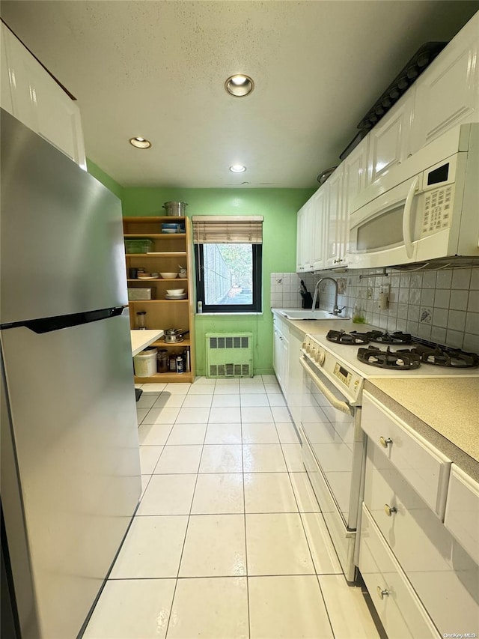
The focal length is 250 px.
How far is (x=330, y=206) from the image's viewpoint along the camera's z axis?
6.98ft

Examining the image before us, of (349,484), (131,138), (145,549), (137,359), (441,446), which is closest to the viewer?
(441,446)

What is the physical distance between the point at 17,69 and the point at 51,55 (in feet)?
2.06

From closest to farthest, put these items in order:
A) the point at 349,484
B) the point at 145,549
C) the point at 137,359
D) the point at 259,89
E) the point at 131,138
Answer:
1. the point at 349,484
2. the point at 145,549
3. the point at 259,89
4. the point at 131,138
5. the point at 137,359

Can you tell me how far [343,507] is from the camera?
109 cm

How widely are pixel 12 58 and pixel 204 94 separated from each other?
39.9 inches

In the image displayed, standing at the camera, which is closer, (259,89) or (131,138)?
(259,89)

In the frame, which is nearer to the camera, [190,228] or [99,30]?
[99,30]

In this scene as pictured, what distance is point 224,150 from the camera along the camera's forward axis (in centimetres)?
223

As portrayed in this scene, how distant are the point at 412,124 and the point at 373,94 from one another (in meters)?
0.62

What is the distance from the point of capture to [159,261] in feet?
10.8

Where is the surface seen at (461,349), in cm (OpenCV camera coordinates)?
(108, 15, 123)

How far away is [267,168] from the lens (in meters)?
2.59

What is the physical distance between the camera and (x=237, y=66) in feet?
4.43

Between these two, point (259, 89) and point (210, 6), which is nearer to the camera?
point (210, 6)

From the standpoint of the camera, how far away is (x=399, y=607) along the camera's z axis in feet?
2.52

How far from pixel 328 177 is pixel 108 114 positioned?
1.77 meters

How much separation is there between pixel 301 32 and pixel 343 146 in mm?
1151

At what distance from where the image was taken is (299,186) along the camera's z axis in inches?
122

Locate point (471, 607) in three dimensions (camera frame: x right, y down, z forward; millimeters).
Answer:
(486, 603, 531)

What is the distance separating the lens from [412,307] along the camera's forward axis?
1574mm

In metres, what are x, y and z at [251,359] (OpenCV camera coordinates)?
(0.15, 0.53, 3.33)

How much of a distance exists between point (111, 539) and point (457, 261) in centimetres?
194
